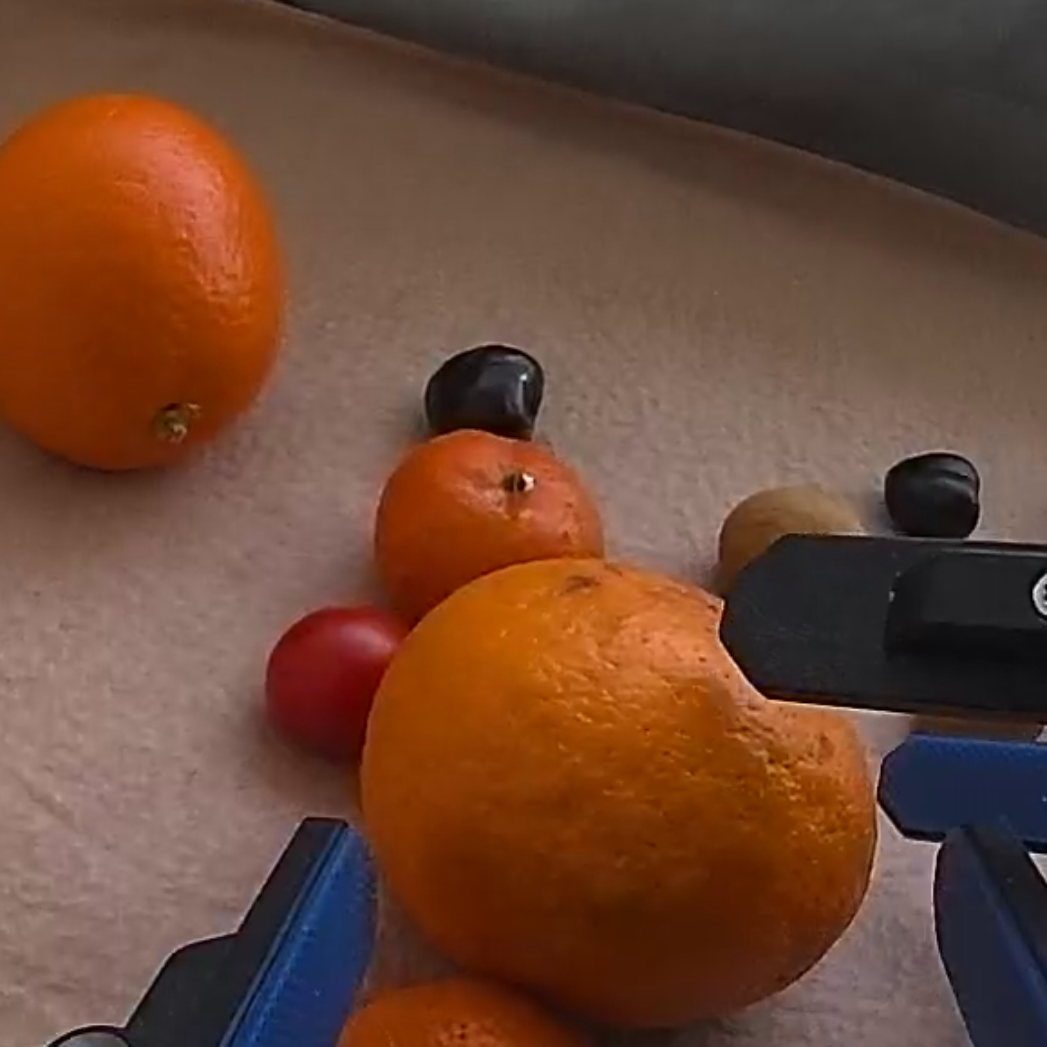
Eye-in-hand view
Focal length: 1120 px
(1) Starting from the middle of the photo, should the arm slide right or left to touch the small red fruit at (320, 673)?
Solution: left
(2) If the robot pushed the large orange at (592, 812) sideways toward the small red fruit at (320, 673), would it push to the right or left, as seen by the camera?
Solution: left
